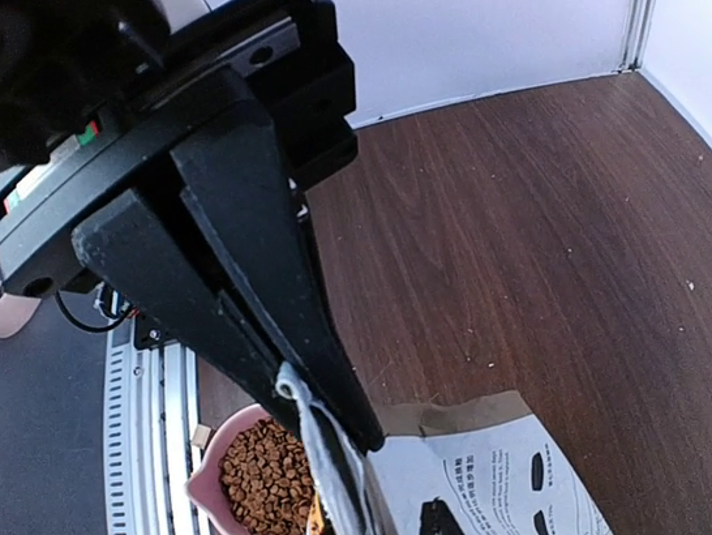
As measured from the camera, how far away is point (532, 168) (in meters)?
0.492

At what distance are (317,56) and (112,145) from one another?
0.055 meters

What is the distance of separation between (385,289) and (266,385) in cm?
35.9

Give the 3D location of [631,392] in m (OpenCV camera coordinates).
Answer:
(0.247, 0.111, 0.335)

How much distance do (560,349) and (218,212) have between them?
370 mm

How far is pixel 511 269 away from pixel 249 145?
38.9 cm

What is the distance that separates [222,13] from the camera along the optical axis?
0.085 metres

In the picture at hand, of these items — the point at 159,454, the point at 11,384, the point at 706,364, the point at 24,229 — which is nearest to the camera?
the point at 24,229

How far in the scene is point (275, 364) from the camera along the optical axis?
92mm

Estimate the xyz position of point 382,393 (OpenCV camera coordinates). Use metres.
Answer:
(0.024, 0.113, 0.389)

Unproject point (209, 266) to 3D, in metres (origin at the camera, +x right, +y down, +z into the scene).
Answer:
(-0.032, 0.000, 0.092)

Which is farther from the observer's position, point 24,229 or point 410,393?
point 410,393

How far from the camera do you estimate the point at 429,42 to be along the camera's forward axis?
54.6 cm

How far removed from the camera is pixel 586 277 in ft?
1.328

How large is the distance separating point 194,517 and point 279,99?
15.52 inches

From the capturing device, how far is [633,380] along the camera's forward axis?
340 mm

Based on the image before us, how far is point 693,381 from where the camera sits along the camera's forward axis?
322 millimetres

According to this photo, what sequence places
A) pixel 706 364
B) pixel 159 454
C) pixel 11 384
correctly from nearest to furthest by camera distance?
pixel 706 364 → pixel 159 454 → pixel 11 384

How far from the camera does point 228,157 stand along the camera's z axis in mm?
82

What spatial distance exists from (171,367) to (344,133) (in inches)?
15.80

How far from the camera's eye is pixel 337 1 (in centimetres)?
48.2

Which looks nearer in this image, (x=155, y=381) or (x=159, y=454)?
(x=159, y=454)

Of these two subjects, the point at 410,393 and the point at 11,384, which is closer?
the point at 410,393
